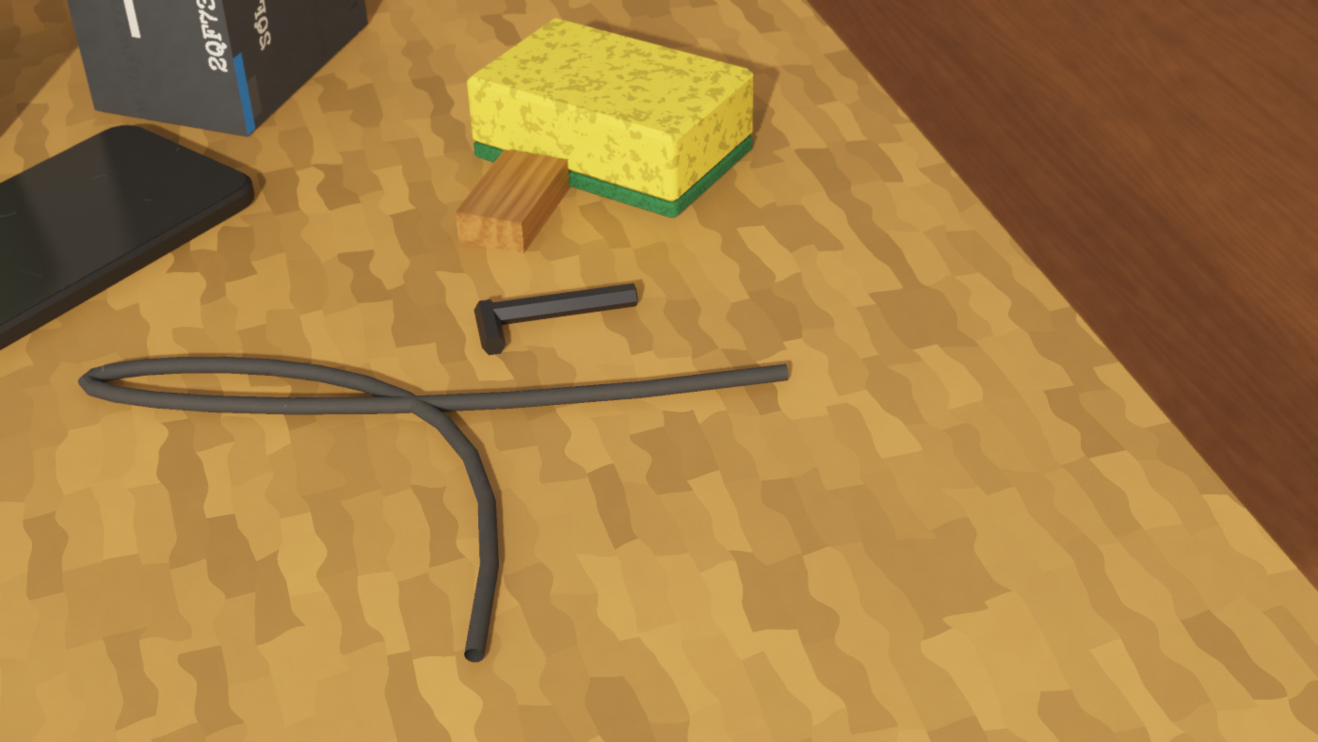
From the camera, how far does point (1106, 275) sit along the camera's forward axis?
2022 mm

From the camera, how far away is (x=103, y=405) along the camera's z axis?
51.5cm

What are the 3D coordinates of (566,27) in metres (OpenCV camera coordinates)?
(-0.034, -0.126, 0.634)

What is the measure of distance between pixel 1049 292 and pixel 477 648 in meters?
0.229

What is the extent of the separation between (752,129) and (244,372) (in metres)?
0.205

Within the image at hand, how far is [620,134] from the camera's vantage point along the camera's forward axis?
58.0cm

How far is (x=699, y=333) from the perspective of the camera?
21.14 inches

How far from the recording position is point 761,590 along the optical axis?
1.468ft

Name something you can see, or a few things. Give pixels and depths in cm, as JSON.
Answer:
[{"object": "sponge", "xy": [616, 114], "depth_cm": 58.2}]

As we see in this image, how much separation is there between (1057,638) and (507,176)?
0.257 meters

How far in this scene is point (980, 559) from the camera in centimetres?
45.5

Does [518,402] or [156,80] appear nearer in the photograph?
[518,402]

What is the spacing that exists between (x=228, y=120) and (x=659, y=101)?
0.546ft

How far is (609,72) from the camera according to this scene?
60.6 centimetres

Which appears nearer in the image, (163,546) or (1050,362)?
(163,546)

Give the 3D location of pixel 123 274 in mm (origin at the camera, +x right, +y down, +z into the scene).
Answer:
(-175, -32, 565)

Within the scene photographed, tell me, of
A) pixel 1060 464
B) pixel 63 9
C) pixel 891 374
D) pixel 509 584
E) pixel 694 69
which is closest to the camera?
pixel 509 584

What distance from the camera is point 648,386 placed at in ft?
1.670
